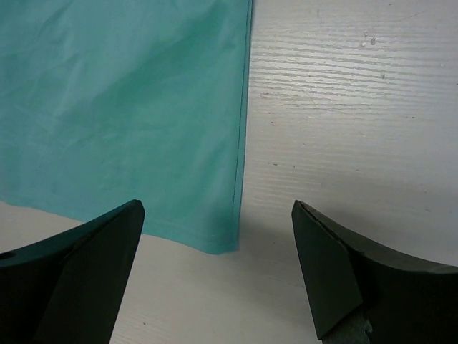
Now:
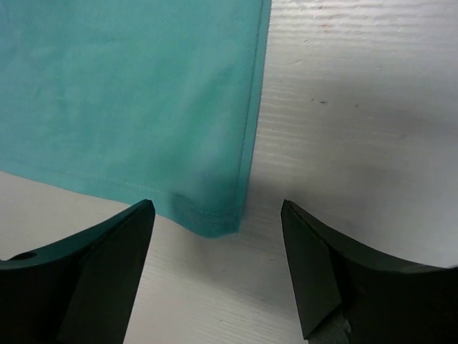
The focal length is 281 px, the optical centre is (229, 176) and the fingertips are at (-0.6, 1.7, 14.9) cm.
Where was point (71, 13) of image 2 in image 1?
[131, 114]
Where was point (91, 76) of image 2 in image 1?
[139, 150]
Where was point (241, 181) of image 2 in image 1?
[235, 212]
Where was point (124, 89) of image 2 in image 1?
[160, 157]
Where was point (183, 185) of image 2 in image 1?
[195, 219]
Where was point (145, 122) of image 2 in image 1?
[173, 177]
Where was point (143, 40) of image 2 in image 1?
[173, 127]
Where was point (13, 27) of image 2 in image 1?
[95, 122]
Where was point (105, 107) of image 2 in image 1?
[147, 169]
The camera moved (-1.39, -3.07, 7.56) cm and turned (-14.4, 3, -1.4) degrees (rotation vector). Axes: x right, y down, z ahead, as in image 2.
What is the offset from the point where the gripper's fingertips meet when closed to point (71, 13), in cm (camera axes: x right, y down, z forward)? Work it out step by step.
Same point in image 1: (131, 114)
Lens distortion: small
Without the rotation = (131, 114) rotated by (14.4, -3, 1.4) degrees = (106, 28)
Parallax in x = 106 - 71 = 35 px
Pixels from centre = 106 - 229 = -123 px
Depth = (focal length · move right - pixels from centre · move ahead) / parallax = (281 · (-1.39) - (-123) · 7.56) / 35 = (-390.59 - (-929.88)) / 35 = 539.29 / 35 = 15.4 cm
Right of the camera ≈ -8.8 cm
Down from the camera ≈ -9.1 cm
Offset = (right, down, depth) - fingertips = (-8.8, -9.1, 15.4) - (-0.6, 1.7, 14.9) = (-8.2, -10.8, 0.5) cm
Would closing now pinch that exact spot? no
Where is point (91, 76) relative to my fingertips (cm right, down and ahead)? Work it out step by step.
Same point in image 1: (139, 150)
Lens distortion: small
Without the rotation = (139, 150) rotated by (14.4, -3, 1.4) degrees = (118, 72)
Parallax in x = 118 - 91 = 27 px
Pixels from centre = 118 - 229 = -111 px
Depth = (focal length · move right - pixels from centre · move ahead) / parallax = (281 · (-1.39) - (-111) · 7.56) / 27 = (-390.59 - (-839.16)) / 27 = 448.57 / 27 = 16.6 cm
Right of the camera = (x - centre x) · depth / focal length = (91 - 229) · 16.6 / 281 = -8.2 cm
Down from the camera = (y - centre y) · depth / focal length = (76 - 176) · 16.6 / 281 = -5.9 cm
Offset = (right, down, depth) - fingertips = (-8.2, -5.9, 16.6) - (-0.6, 1.7, 14.9) = (-7.6, -7.6, 1.7) cm
Would closing now pinch that exact spot? no
